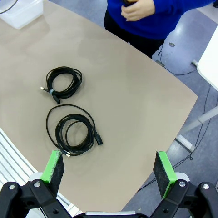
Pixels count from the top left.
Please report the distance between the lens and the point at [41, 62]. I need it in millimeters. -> The point at [41, 62] sits 599 millimeters from the camera.
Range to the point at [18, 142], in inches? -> The z-distance from the camera to the point at [18, 142] is 18.9 inches.
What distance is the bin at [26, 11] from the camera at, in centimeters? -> The distance between the lens and the bin at [26, 11] is 60.5 centimeters.
